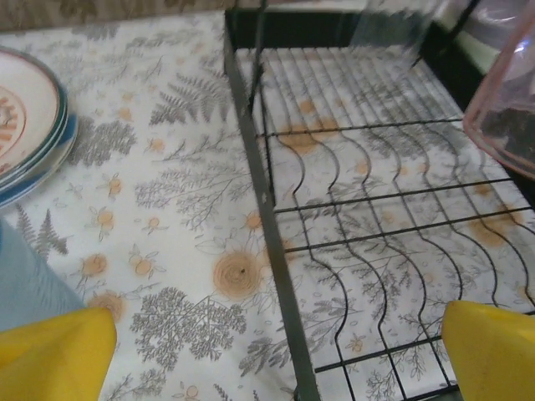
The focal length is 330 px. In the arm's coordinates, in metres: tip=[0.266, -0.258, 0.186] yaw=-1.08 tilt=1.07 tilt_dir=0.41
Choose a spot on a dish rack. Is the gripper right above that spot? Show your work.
Dish rack: at (272, 45)
Where the gripper would land: (242, 383)
Offset right in the picture ≈ 0.020 m
Offset up in the picture ≈ 0.368 m
Picture right, in the arm's axes = (cos(yaw), sin(yaw)) = (cos(-1.08), sin(-1.08)) = (0.471, -0.882)
Picture up, in the arm's axes = (-sin(yaw), cos(yaw)) = (0.882, 0.471)
Move = offset right * picture right + offset up * picture up = 0.020 * (0.471, -0.882) + 0.368 * (0.882, 0.471) = (0.334, 0.156) m
New position = tip + move = (0.266, -0.258) + (0.334, 0.156) = (0.600, -0.102) m
Distance to move = sqrt(0.334^2 + 0.156^2) = 0.369 m
Lined up (within 0.02 m)? 0.369 >= 0.02, so no
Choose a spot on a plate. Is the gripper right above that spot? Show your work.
Plate: at (56, 156)
Where the gripper would land: (242, 383)
Offset right in the picture ≈ -0.176 m
Offset up in the picture ≈ 0.174 m
Picture right, in the arm's axes = (cos(yaw), sin(yaw)) = (cos(-1.08), sin(-1.08)) = (0.471, -0.882)
Picture up, in the arm's axes = (-sin(yaw), cos(yaw)) = (0.882, 0.471)
Move = offset right * picture right + offset up * picture up = -0.176 * (0.471, -0.882) + 0.174 * (0.882, 0.471) = (0.071, 0.237) m
New position = tip + move = (0.266, -0.258) + (0.071, 0.237) = (0.337, -0.021) m
Distance to move = sqrt(0.071^2 + 0.237^2) = 0.247 m
Lined up (within 0.02 m)? 0.247 >= 0.02, so no
